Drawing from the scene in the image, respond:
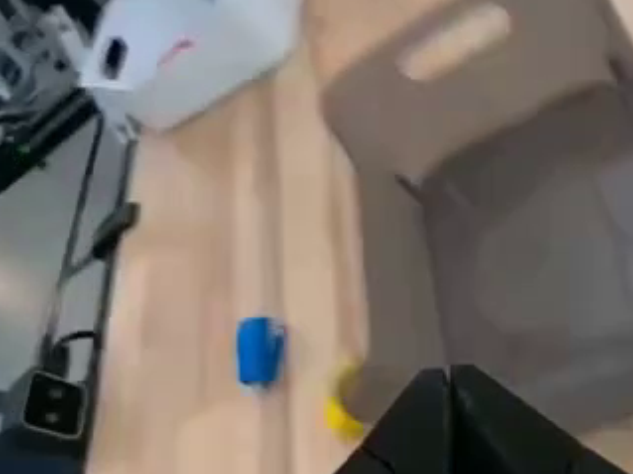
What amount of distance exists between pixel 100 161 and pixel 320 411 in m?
2.982

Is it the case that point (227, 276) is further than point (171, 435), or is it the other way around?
point (227, 276)

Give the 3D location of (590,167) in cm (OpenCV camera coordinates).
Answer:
(13.3, -3.4, 30.2)

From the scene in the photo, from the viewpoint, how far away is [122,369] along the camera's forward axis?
0.482 m

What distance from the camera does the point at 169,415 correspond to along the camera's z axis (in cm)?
41.8

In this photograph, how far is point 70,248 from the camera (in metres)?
2.781

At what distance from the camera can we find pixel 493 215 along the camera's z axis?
0.327m

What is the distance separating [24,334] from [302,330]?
8.453ft

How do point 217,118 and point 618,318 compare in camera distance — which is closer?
point 618,318

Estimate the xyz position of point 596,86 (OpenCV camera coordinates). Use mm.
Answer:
(144, -77, 322)

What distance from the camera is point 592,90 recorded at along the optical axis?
0.323 m

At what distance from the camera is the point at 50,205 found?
10.465ft

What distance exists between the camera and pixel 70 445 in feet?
1.479

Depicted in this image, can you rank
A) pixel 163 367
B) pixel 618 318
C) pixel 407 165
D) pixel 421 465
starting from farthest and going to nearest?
pixel 163 367 → pixel 407 165 → pixel 618 318 → pixel 421 465

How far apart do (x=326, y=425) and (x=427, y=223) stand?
123 millimetres

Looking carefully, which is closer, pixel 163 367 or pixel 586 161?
pixel 586 161

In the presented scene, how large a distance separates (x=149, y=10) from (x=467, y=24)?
1.391 feet

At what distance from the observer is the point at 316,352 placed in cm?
36.0

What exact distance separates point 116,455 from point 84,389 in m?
0.065

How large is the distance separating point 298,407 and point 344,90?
170 millimetres

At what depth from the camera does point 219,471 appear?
1.188 ft

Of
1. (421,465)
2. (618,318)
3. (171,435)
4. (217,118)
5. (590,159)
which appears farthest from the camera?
(217,118)

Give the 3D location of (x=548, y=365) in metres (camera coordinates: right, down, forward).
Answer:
(0.100, 0.055, 0.264)
